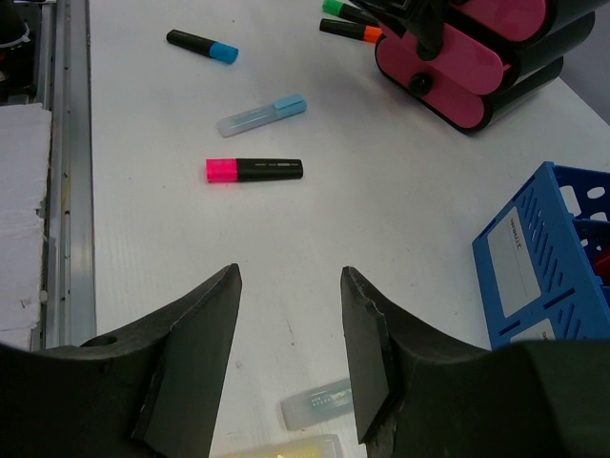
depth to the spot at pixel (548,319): 27.0 cm
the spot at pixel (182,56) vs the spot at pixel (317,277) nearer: the spot at pixel (317,277)
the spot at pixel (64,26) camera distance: 53.8 cm
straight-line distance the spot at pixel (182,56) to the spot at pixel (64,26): 18.8 cm
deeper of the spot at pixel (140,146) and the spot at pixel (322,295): the spot at pixel (140,146)
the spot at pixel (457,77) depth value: 43.2 cm
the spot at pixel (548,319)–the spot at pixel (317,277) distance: 18.8 cm
